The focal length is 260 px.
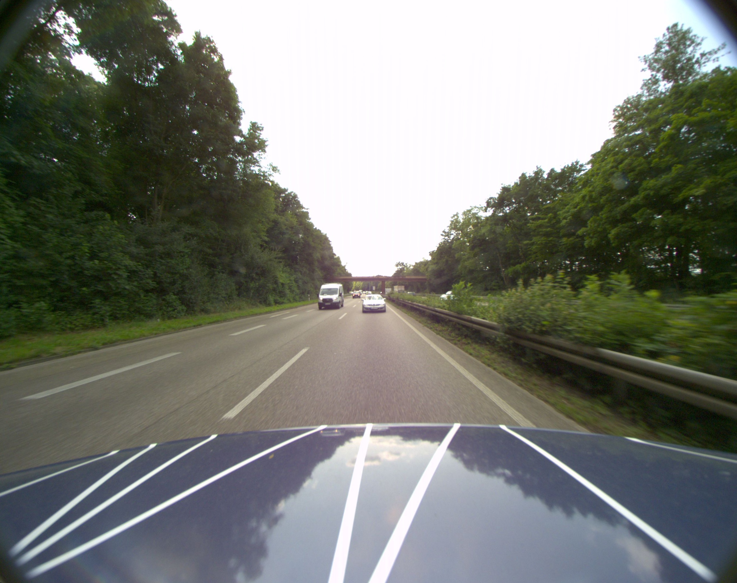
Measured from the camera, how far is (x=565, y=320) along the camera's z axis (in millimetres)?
3956

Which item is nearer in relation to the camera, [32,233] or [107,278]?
[32,233]

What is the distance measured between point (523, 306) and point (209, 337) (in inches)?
429

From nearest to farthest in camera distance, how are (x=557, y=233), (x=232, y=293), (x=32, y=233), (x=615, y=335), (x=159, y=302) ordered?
(x=615, y=335)
(x=32, y=233)
(x=159, y=302)
(x=232, y=293)
(x=557, y=233)

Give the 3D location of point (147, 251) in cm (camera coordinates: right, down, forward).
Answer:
(-1104, -210, 1283)

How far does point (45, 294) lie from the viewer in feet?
30.4

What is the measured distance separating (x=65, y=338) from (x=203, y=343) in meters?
4.92

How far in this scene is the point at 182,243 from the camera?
15775 mm

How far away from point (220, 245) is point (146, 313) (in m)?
11.7

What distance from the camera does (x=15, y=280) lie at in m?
8.67

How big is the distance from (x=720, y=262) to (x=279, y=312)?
29.4 meters

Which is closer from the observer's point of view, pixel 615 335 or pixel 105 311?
pixel 615 335

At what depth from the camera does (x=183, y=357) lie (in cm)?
721

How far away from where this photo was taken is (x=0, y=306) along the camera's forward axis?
817 centimetres

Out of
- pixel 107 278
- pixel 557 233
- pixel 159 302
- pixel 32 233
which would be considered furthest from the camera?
pixel 557 233

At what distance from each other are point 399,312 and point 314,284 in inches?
1493

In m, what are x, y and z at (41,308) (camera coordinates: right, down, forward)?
(-11.47, 0.50, 9.04)

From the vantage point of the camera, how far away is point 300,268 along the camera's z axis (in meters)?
43.6

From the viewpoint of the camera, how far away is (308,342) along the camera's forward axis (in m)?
8.95

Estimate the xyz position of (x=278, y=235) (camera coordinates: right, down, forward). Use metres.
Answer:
(-14.53, -9.37, 41.14)

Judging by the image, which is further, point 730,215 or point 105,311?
point 730,215

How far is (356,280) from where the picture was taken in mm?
79045

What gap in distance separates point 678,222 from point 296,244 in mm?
39899
